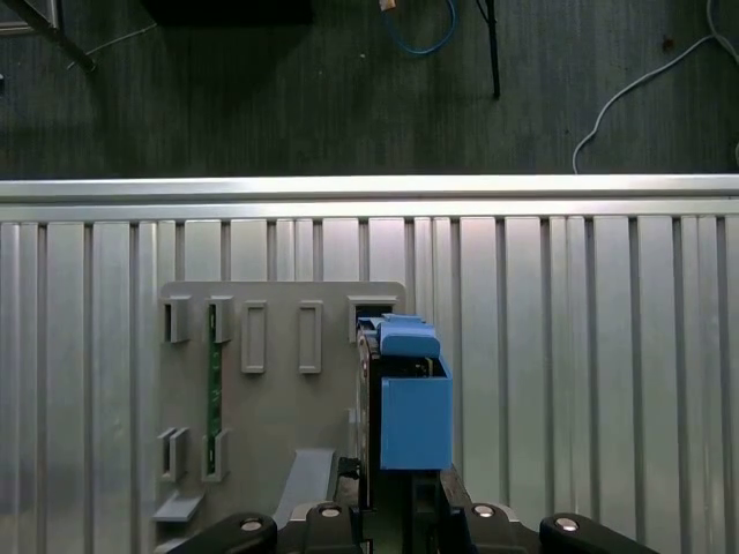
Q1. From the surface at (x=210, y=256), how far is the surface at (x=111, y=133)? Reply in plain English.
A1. They're about 1.07 m apart.

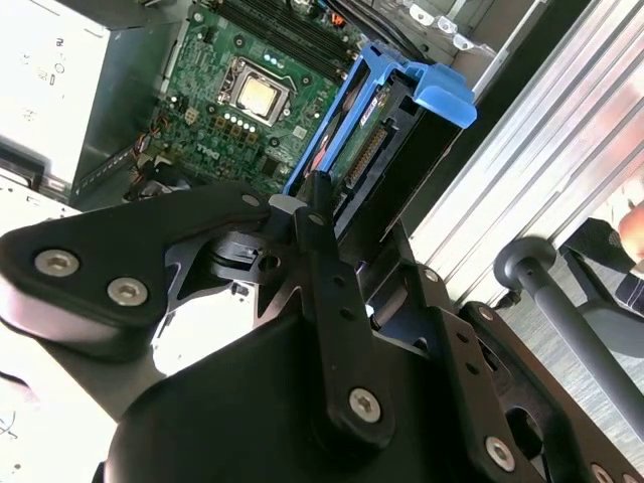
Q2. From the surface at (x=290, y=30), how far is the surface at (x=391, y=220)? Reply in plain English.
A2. They're about 0.31 m apart.

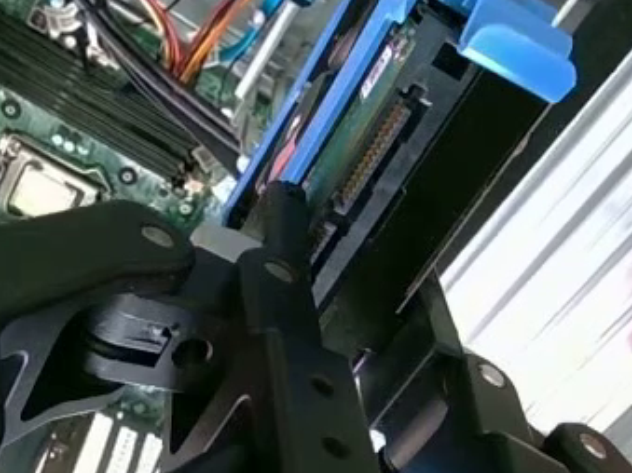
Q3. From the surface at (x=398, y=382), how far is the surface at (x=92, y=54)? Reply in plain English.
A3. They're about 0.31 m apart.

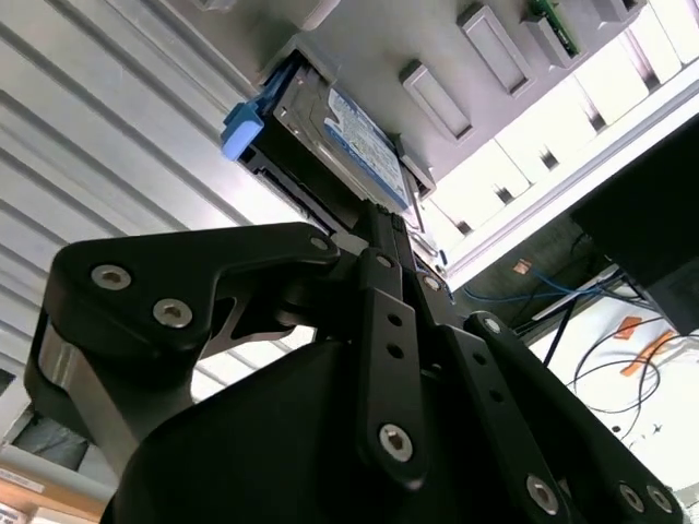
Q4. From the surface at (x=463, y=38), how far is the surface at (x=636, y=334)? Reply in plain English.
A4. They're about 1.42 m apart.

